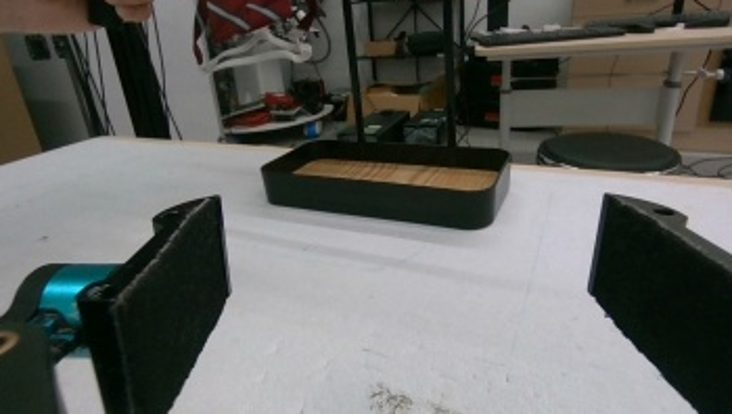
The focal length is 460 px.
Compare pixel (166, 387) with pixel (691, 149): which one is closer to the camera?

pixel (166, 387)

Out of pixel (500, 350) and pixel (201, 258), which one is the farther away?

pixel (500, 350)

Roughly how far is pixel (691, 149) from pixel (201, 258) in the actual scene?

approximately 267.3 cm

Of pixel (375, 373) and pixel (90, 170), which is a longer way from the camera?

pixel (90, 170)

